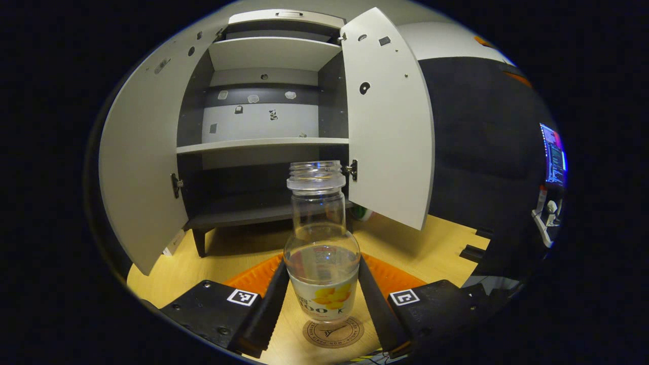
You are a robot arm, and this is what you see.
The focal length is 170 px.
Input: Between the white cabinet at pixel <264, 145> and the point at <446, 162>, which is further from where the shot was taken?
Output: the point at <446, 162>
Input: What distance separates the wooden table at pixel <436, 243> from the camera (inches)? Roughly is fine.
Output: approx. 15 in
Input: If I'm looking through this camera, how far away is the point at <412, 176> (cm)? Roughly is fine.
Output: approx. 26 cm
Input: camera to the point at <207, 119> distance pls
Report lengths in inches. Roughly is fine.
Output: approx. 18 in
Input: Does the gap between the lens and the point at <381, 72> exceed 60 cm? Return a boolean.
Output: false
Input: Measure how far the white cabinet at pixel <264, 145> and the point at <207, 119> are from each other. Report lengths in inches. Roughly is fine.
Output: approx. 15 in
